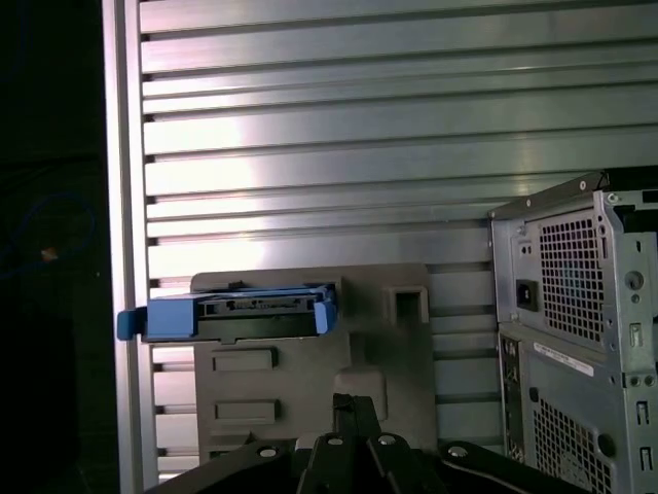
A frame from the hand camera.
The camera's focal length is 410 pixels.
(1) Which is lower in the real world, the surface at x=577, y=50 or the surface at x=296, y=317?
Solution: surface at x=577, y=50
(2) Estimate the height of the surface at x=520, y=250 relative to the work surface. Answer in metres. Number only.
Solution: 0.031
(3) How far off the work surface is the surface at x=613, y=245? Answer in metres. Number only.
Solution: 0.172
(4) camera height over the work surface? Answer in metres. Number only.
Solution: 0.378
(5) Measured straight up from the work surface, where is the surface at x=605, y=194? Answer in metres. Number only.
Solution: 0.168
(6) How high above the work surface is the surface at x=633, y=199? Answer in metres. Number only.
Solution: 0.168
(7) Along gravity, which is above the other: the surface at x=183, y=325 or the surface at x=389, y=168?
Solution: surface at x=183, y=325
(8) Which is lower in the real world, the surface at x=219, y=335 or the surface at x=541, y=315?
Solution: surface at x=541, y=315
